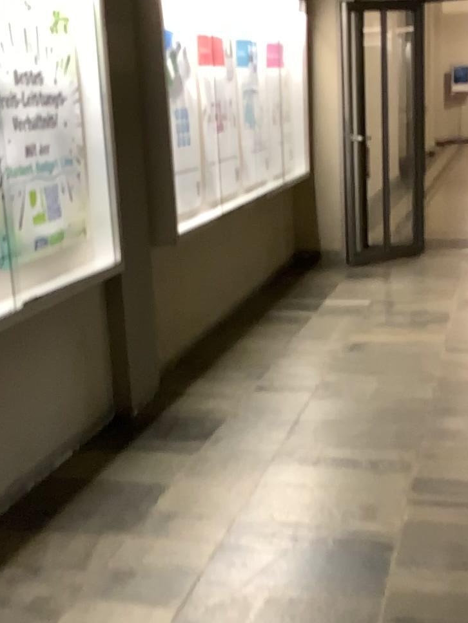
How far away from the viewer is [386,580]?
10.1ft

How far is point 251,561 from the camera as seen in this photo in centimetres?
325

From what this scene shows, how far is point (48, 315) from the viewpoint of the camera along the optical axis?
13.6 ft

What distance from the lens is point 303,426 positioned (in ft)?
14.7

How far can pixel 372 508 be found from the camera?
361cm

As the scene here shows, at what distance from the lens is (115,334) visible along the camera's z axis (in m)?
4.70

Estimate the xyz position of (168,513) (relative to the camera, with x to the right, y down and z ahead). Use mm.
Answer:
(-234, 726, 3676)

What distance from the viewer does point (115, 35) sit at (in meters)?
4.61

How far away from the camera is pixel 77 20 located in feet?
14.0

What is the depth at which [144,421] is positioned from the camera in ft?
15.6

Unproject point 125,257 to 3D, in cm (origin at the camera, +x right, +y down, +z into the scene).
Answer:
(-50, -25, 467)
